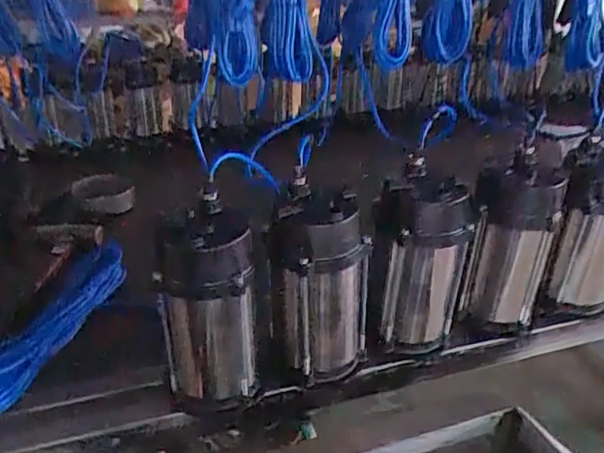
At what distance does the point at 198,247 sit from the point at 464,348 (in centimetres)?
45.9

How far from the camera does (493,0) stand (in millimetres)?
1212

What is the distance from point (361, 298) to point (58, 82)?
0.91 m

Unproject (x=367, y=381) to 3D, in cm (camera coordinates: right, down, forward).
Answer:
(9.1, 21.8, 80.4)

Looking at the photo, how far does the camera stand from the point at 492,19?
127.8 cm

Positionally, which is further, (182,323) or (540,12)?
(540,12)

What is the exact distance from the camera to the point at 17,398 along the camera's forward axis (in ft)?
2.51

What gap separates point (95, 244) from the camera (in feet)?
3.40

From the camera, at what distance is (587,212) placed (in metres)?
0.80

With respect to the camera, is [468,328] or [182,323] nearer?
[182,323]

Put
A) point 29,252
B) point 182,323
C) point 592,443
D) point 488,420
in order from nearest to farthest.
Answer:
point 182,323, point 488,420, point 29,252, point 592,443

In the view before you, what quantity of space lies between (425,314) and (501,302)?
0.401 ft

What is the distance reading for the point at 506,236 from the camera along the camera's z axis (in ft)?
2.59

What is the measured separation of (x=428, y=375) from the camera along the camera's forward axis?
846 millimetres

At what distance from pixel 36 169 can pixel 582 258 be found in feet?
3.84

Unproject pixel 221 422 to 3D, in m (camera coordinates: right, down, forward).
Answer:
(-0.105, 0.255, 0.734)

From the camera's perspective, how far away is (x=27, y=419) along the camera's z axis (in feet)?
2.35

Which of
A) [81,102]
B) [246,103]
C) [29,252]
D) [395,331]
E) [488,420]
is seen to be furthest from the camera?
[81,102]

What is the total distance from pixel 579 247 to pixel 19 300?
93.0cm

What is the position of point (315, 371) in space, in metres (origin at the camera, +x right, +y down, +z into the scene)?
(0.018, 0.198, 0.779)

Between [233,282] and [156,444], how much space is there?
255 mm

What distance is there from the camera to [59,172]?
1286 millimetres

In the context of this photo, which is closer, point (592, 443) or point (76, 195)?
point (76, 195)
